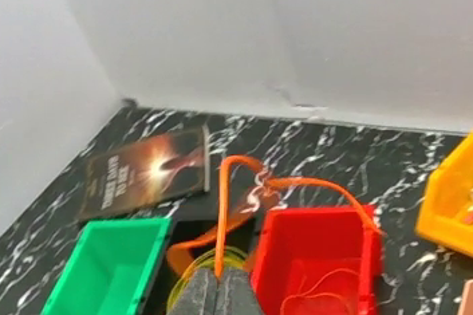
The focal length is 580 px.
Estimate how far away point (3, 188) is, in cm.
96.0
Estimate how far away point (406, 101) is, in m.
0.81
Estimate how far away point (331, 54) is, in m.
0.82
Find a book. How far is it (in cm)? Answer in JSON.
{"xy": [146, 173], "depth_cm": 90.2}
